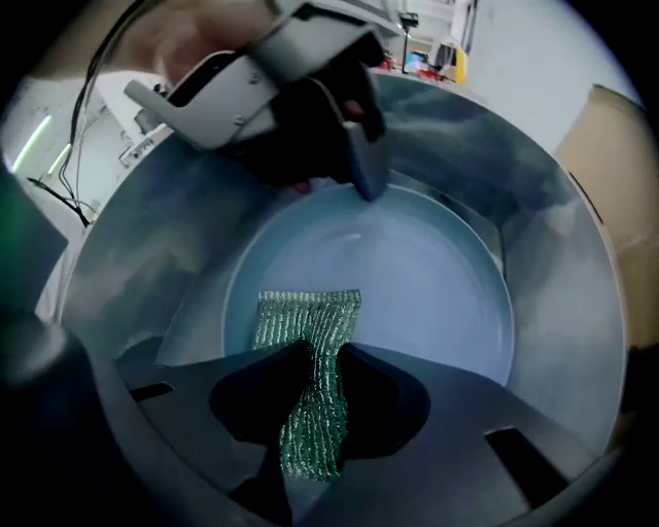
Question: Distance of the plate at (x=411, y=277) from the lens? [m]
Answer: From the lens, the plate at (x=411, y=277) is about 0.136 m away.

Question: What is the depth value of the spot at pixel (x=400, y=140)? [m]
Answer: In this image, the depth of the spot at pixel (x=400, y=140) is roughly 0.153 m.

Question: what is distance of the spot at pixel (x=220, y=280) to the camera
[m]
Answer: The estimated depth of the spot at pixel (x=220, y=280) from the camera is 0.161 m.

